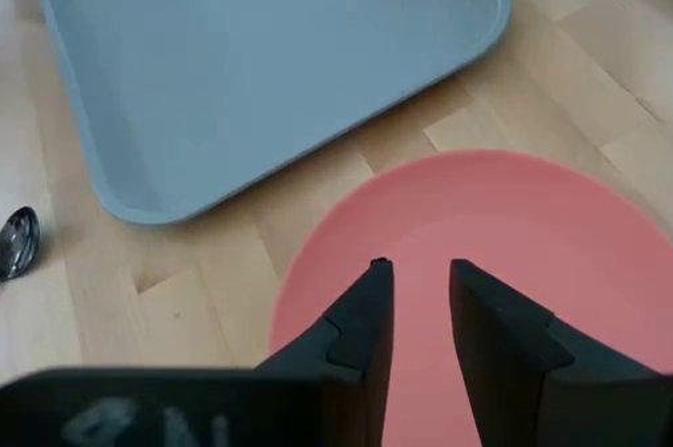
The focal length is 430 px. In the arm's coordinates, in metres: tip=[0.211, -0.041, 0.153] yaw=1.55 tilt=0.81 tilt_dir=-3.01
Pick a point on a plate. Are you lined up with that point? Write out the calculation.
Plate: at (579, 268)
Going straight down, the gripper lands at: (438, 357)
Gap right in the image ≈ 0.090 m
Gap up in the image ≈ 0.051 m
Image right, in the arm's axes = (cos(yaw), sin(yaw)) = (cos(1.55), sin(1.55)) = (0.021, 1.000)
Image up, in the arm's axes = (-sin(yaw), cos(yaw)) = (-1.000, 0.021)
Move = gap right * image right + gap up * image up = 0.090 * (0.021, 1.000) + 0.051 * (-1.000, 0.021) = (-0.049, 0.091) m
Goal = tip + move = (0.211, -0.041) + (-0.049, 0.091) = (0.162, 0.050) m
Length of the move = sqrt((-0.049)^2 + 0.091^2) = 0.103 m
Lined up (within 0.02 m)? 0.103 >= 0.02, so no
